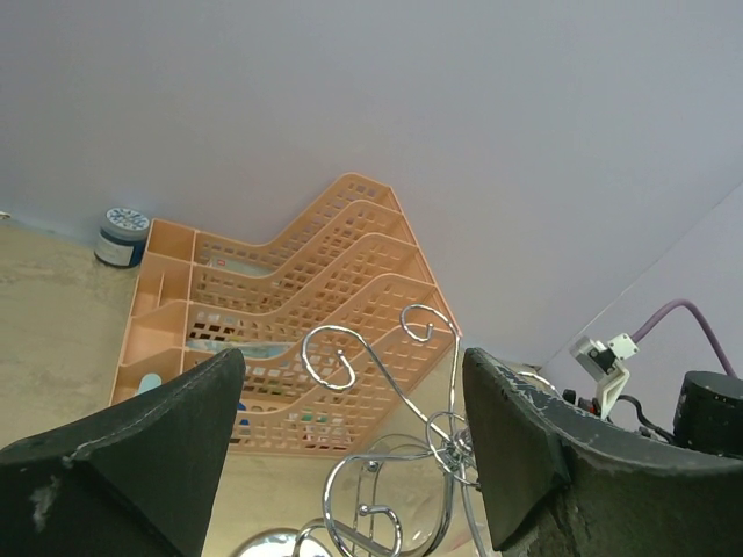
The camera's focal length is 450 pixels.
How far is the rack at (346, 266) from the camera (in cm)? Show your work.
Actual span ≈ 38.5 cm
Edges: (263, 452), (320, 195)
Apparent span = √((320 - 263)² + (452 - 195)²) = 263 px
Depth = focal length · actual span / apparent span = 450 · 38.5 / 263 = 65.9 cm
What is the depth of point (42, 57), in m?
0.546
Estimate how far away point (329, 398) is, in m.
0.528
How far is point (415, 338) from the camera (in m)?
0.480
